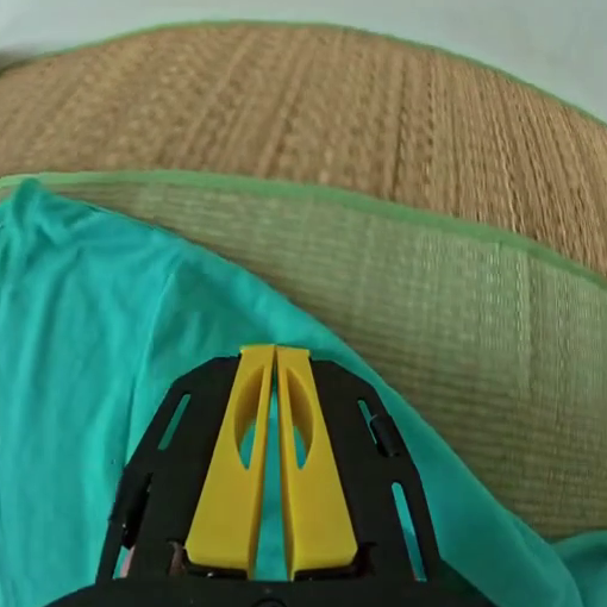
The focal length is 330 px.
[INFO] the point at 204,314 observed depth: 21.8 cm.
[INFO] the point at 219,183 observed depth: 27.0 cm.
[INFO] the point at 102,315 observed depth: 22.2 cm.
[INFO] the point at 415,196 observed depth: 26.8 cm.
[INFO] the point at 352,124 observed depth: 29.9 cm.
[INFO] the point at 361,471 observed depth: 7.1 cm.
